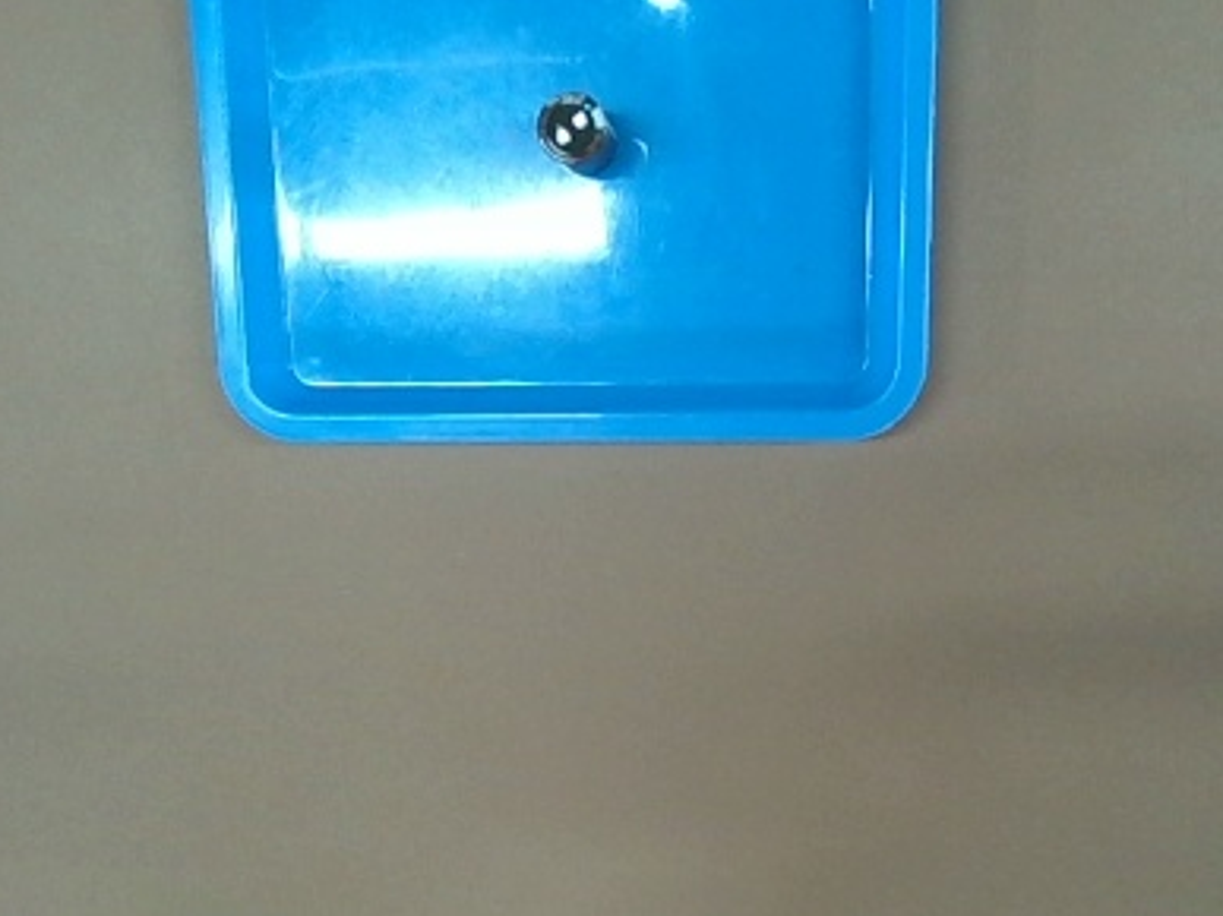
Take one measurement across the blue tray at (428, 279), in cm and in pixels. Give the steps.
True size ≈ 32.9 cm
Opposite edges: (203, 134), (930, 134)
Size in pixels = 930 - 203 = 727 px
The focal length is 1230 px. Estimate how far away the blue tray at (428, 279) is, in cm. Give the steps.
Depth = focal length × true size / size in pixels = 1230 × 32.9 / 727 = 55.7 cm
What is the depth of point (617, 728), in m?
0.63
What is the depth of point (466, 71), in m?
0.57
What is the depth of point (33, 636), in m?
0.64
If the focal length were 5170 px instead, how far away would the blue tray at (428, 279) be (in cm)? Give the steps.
Depth = focal length × true size / size in pixels = 5170 × 32.9 / 727 = 234.0 cm
